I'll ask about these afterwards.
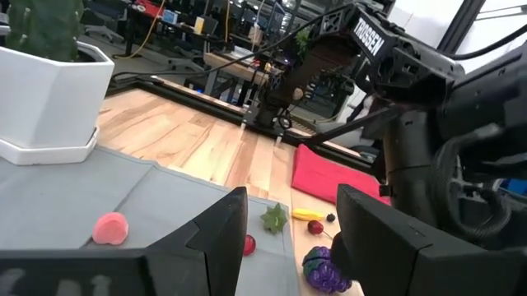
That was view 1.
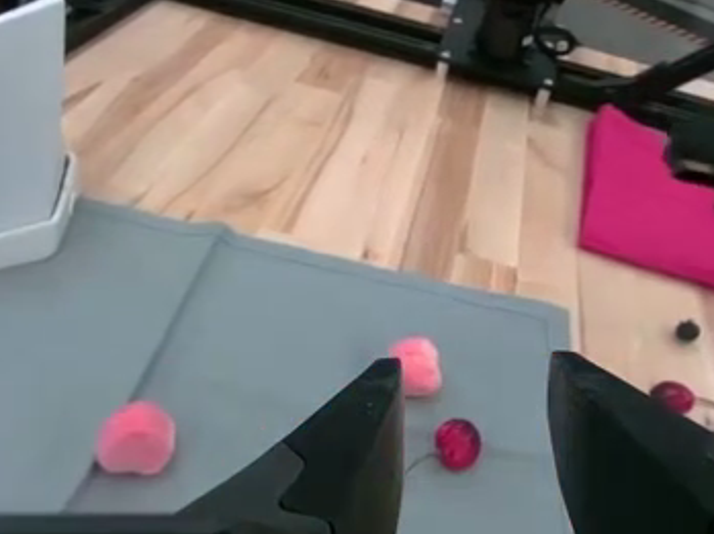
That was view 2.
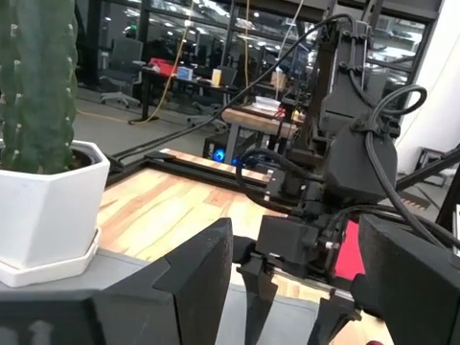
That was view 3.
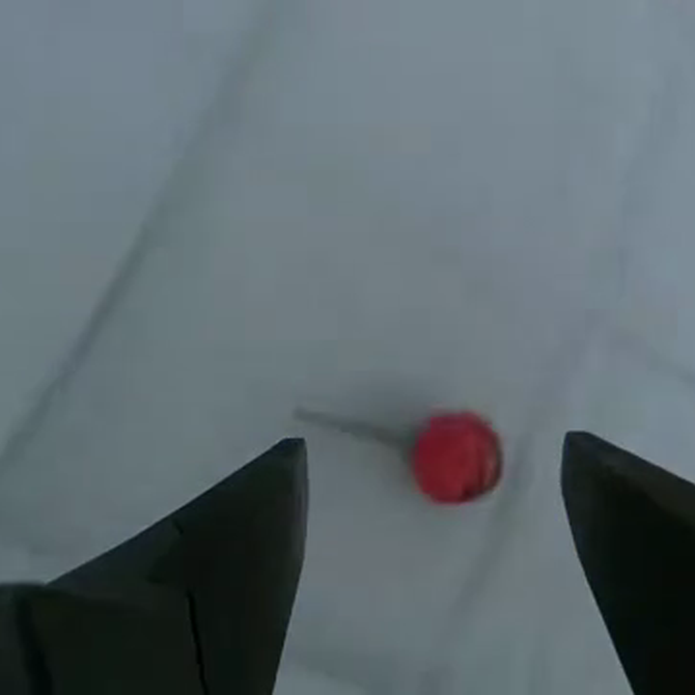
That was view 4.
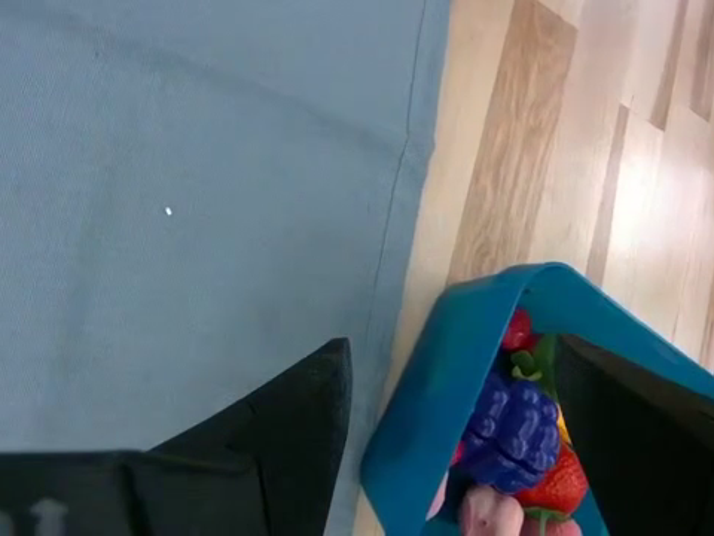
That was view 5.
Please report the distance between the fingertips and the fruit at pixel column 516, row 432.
The gap is 4.5 in.
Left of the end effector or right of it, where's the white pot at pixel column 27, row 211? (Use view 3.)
From what I can see, left.
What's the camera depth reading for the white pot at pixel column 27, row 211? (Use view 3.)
12.3 in, roughly.
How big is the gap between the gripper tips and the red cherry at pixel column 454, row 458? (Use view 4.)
That's about 1.9 in.
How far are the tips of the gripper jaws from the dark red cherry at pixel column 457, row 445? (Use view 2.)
Something like 8.8 in.
